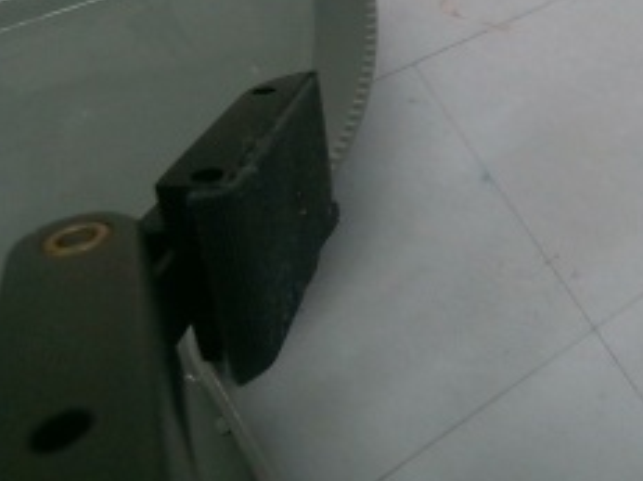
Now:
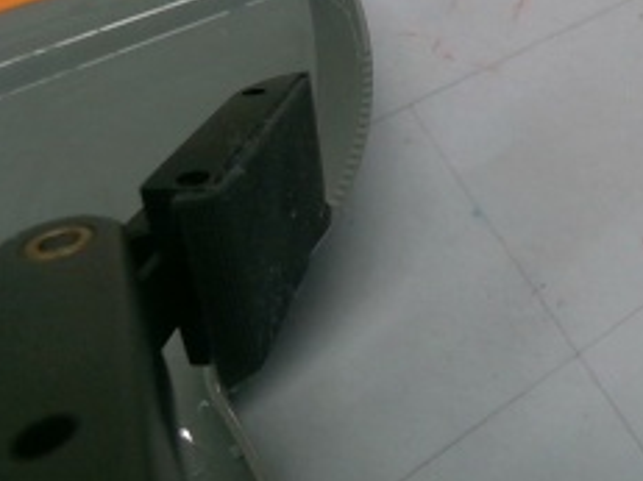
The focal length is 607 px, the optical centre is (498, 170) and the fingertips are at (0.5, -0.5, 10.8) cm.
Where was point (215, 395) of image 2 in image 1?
[203, 368]
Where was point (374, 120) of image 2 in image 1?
[377, 79]
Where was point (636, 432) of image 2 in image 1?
out of view
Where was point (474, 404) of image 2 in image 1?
[483, 381]
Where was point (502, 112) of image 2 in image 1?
[513, 73]
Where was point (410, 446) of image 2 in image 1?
[414, 426]
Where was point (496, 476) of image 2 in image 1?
[506, 459]
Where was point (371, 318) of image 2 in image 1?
[374, 288]
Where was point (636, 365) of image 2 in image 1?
out of view
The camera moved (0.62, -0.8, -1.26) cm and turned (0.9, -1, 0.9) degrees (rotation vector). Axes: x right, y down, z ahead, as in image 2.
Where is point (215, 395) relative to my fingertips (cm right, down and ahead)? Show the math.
In image 1: (203, 368)
Lens distortion: small
Without the rotation = (203, 368) rotated by (-0.9, 1, -0.9) degrees = (218, 381)
Shift in y = 381 − 395 = -14 px
Pixels from centre = 381 − 170 = 211 px
Depth = (focal length × move down − pixels from centre × move ahead) ÷ shift = (607 × (-0.8) − 211 × (-1.26)) ÷ (-14) = (-485.6 − (-265.86)) ÷ (-14) = -219.74 ÷ (-14) = 15.7 cm
Right of the camera = (x − centre x) × depth ÷ focal length = (215 − 498) × 15.7 ÷ 607 = -7.3 cm
Down from the camera = (y − centre y) × depth ÷ focal length = (395 − 170) × 15.7 ÷ 607 = 5.8 cm
Offset = (right, down, depth) − fingertips = (-7.3, 5.8, 15.7) − (0.5, -0.5, 10.8) = (-7.8, 6.3, 4.9) cm
Would the fingertips close on that exact spot? no
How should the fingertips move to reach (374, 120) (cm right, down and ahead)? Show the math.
In image 1: (377, 79)
Lens distortion: small
Without the rotation = (377, 79) rotated by (-0.9, 1, -0.9) degrees = (387, 91)
Shift in y = 91 − 120 = -29 px
Pixels from centre = 91 − 170 = -79 px
Depth = (focal length × move down − pixels from centre × move ahead) ÷ shift = (607 × (-0.8) − (-79) × (-1.26)) ÷ (-29) = (-485.6 − 99.54) ÷ (-29) = -585.14 ÷ (-29) = 20.2 cm
Right of the camera = (x − centre x) × depth ÷ focal length = (374 − 498) × 20.2 ÷ 607 = -4.1 cm
Down from the camera = (y − centre y) × depth ÷ focal length = (120 − 170) × 20.2 ÷ 607 = -1.7 cm
Offset = (right, down, depth) − fingertips = (-4.1, -1.7, 20.2) − (0.5, -0.5, 10.8) = (-4.6, -1.2, 9.4) cm
Would the fingertips close on that exact spot? no
